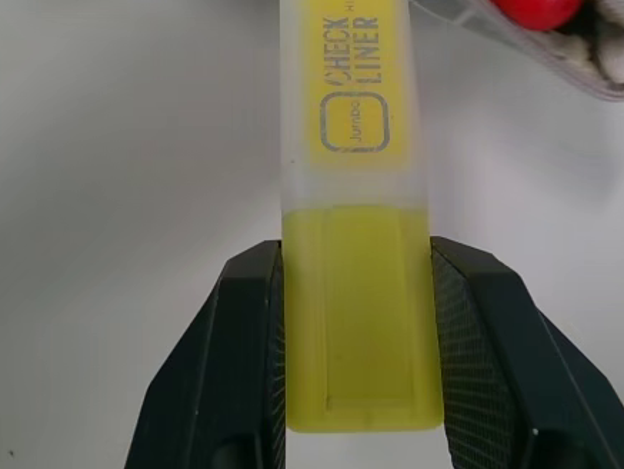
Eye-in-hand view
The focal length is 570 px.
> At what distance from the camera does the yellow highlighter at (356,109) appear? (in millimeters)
97 millimeters
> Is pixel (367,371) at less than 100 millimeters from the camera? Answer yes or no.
Yes
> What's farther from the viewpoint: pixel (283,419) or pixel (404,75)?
Pixel (404,75)
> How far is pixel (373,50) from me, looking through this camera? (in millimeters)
101 millimeters
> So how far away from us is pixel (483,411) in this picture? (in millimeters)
68 millimeters
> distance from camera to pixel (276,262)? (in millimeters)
86 millimeters
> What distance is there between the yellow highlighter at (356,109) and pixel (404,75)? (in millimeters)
12 millimeters
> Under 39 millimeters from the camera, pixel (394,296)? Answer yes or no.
No
